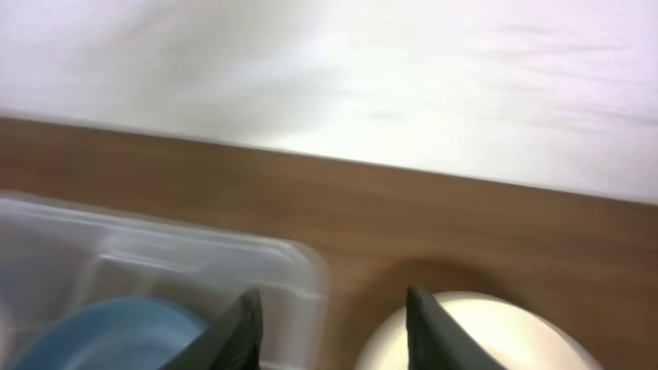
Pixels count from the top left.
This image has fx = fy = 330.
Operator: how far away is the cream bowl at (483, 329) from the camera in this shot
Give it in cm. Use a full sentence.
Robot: In camera coordinates, the cream bowl at (483, 329) has a depth of 30.7cm.
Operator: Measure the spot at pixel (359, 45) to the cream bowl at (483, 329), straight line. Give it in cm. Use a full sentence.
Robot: The cream bowl at (483, 329) lies at a distance from the spot at pixel (359, 45) of about 27.4cm.
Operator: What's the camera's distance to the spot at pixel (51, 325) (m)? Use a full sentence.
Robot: The distance between the lens and the spot at pixel (51, 325) is 0.348m.
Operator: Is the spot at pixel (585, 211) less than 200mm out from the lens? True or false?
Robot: False
